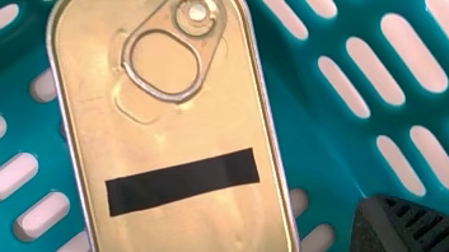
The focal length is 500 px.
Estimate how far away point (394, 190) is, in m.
0.181
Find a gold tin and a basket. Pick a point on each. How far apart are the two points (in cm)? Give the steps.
Gold tin: at (153, 51), depth ≈ 13.8 cm
Basket: at (430, 4), depth ≈ 12.0 cm
Difference across the image ≈ 7.0 cm
Depth difference = 13.8 − 12.0 = 1.8 cm
Straight-line distance = √(difference across the image² + depth difference²) = √(7.0² + 1.8²) = 7.2 cm
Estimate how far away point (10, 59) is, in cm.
17.2
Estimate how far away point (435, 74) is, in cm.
13.3
